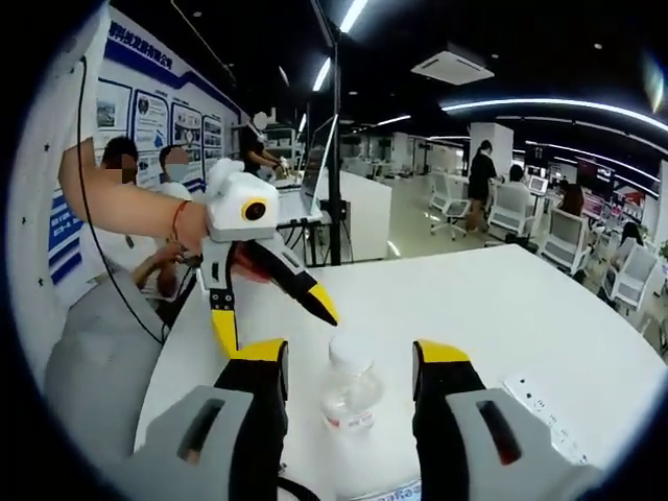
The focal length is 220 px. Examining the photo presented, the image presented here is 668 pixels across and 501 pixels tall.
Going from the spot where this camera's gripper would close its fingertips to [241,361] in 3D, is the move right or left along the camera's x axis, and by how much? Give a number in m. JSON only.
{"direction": "left", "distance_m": 0.056}

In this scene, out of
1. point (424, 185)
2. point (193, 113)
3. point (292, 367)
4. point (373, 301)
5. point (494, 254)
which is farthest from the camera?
point (424, 185)

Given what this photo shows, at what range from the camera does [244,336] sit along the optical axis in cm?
34.4

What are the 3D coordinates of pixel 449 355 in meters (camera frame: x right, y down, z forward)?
(0.044, 0.048, 0.078)

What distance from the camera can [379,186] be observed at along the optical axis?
201.7 cm

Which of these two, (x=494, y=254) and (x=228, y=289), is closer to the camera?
(x=228, y=289)

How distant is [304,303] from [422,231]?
3.151 m

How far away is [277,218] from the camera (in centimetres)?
23.1

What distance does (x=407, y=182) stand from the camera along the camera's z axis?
4956 mm

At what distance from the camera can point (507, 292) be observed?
46.0 cm

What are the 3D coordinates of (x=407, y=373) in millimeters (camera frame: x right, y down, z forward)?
(94, 200, 286)

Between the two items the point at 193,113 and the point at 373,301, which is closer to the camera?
the point at 373,301

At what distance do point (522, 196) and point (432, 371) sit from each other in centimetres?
281.0

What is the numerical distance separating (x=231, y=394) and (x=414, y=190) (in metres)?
5.097

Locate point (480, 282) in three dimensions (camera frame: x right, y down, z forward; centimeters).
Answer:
(36.7, 10.8, 51.5)

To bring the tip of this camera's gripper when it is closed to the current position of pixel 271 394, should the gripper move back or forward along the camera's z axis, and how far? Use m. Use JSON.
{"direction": "back", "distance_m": 0.068}

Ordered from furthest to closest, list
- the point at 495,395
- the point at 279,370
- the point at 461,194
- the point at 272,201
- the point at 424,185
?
the point at 424,185 > the point at 461,194 > the point at 272,201 > the point at 279,370 > the point at 495,395

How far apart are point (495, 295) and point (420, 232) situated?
107.53 inches

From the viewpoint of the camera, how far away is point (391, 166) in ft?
16.630

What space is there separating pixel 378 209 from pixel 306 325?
177.9 cm

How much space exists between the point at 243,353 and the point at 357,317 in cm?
34.9

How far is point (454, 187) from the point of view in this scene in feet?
9.665

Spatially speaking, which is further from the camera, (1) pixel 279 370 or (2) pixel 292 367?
(2) pixel 292 367

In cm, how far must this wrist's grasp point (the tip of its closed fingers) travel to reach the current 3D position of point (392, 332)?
27.7

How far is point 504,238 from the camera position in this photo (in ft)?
8.339

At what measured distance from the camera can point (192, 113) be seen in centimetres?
207.1

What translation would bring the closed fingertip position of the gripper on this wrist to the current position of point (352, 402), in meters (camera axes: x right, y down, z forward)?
(-0.007, 0.070, 0.012)
